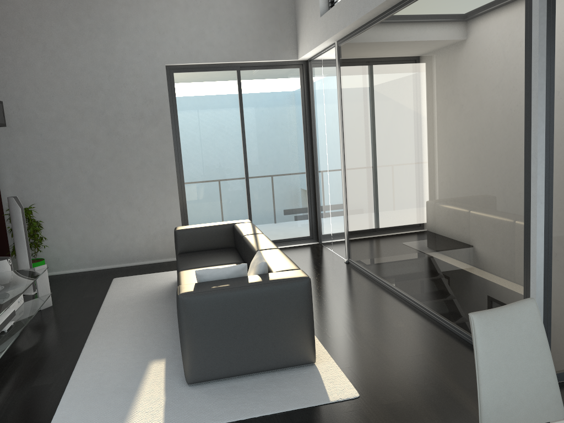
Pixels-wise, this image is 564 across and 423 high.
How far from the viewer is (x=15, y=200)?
556 centimetres

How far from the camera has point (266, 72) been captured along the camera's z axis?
7.02m

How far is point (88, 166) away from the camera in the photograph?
21.5ft

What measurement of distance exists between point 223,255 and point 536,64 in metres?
3.56

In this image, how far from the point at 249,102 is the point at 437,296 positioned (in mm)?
4123

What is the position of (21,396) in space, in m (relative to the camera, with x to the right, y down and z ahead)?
(-1.78, 1.27, 3.33)

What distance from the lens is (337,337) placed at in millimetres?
3932

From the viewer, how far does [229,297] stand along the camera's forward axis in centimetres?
325

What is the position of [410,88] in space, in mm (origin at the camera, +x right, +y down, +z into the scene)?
(1098, -1051, 4170)

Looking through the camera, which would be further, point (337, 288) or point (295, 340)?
point (337, 288)

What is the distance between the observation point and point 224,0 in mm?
6644

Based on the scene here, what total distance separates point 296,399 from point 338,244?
11.9 ft

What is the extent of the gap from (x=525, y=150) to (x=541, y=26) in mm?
686

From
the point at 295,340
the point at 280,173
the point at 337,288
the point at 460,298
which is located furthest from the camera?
the point at 280,173

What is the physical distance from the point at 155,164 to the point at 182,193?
1.83 ft

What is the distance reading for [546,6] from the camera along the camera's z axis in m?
2.68

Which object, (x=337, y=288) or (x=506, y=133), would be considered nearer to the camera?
(x=506, y=133)

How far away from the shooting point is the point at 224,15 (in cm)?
667

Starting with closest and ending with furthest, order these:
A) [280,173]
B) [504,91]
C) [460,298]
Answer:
[504,91]
[460,298]
[280,173]

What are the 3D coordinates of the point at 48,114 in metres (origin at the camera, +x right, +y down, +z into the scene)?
(-3.04, -1.26, 6.35)

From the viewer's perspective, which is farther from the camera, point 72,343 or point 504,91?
point 72,343

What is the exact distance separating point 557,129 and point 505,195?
1.65 ft

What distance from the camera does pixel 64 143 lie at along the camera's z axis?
644 centimetres
